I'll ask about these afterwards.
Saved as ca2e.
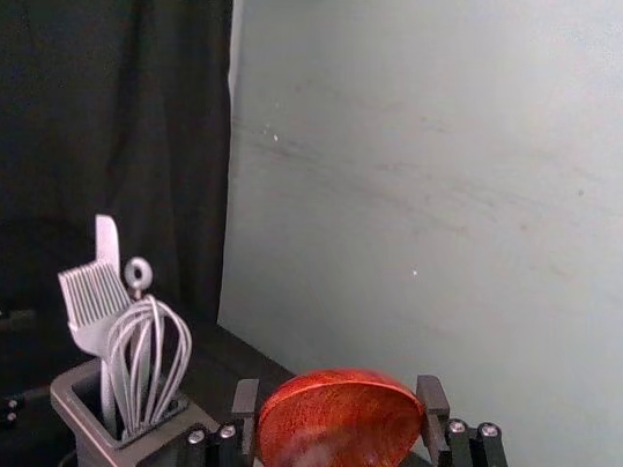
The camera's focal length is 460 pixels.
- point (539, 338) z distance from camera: 0.680 m
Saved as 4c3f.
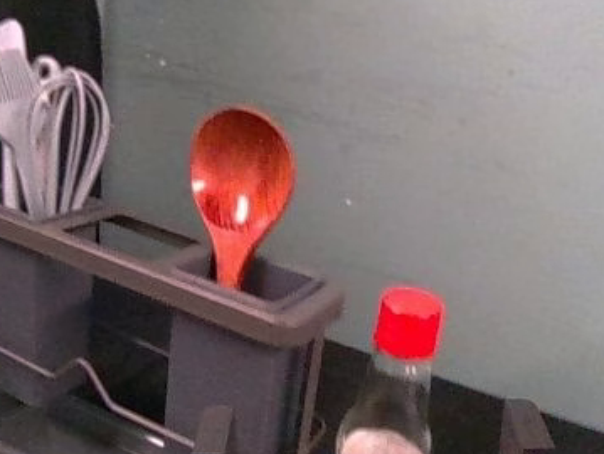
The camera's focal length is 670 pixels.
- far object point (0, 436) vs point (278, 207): Point (0, 436)
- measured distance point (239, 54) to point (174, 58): 0.113 m
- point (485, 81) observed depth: 0.793 m
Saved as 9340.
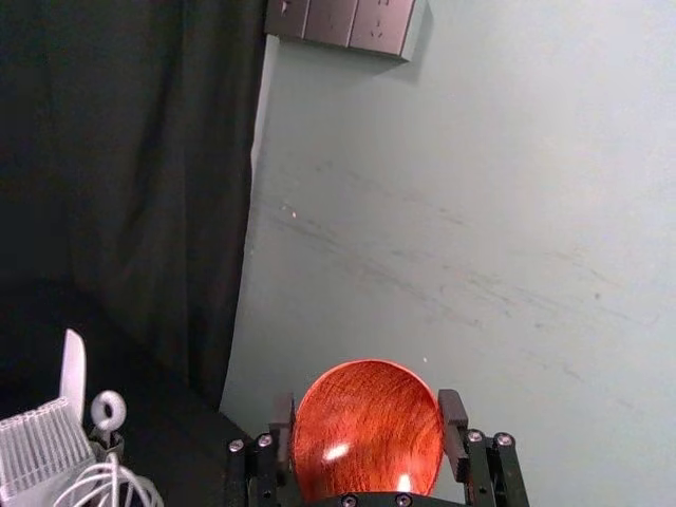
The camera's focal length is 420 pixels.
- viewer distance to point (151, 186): 0.751 m
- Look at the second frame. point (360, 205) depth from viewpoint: 0.906 m
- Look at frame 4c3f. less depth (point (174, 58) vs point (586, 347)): Point (586, 347)
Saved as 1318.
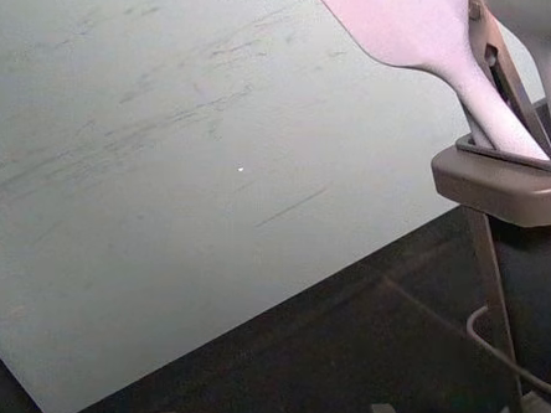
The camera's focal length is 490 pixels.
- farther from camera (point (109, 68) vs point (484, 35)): Point (109, 68)
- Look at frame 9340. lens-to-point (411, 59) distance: 0.614 m
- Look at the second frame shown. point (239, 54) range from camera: 0.925 m
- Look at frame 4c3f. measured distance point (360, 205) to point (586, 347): 0.338 m
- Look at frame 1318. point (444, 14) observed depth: 0.175 m
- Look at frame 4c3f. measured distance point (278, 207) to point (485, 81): 0.534 m
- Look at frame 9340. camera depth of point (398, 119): 0.643 m
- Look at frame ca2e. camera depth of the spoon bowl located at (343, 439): 0.159 m
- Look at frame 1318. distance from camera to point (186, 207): 0.697 m
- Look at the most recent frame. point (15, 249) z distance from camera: 0.626 m
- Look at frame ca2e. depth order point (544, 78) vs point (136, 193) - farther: Point (136, 193)
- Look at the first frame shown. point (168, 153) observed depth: 0.873 m
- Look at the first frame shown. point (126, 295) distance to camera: 0.274 m
